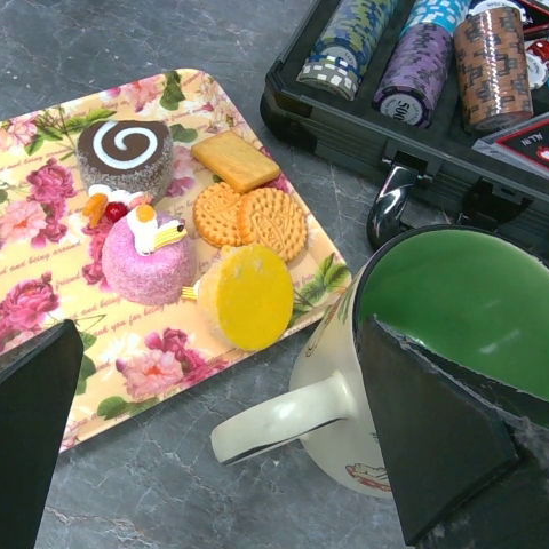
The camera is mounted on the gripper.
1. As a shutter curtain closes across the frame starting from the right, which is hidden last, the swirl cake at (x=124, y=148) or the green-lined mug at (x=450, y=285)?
the swirl cake
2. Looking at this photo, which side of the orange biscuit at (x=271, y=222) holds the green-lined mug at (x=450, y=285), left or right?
right
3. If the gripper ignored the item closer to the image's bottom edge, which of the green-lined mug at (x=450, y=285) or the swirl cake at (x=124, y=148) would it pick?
the swirl cake
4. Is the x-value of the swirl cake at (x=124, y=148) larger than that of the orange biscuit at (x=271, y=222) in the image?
no
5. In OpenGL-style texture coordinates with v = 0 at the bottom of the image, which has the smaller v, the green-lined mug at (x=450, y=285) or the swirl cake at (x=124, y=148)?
the green-lined mug
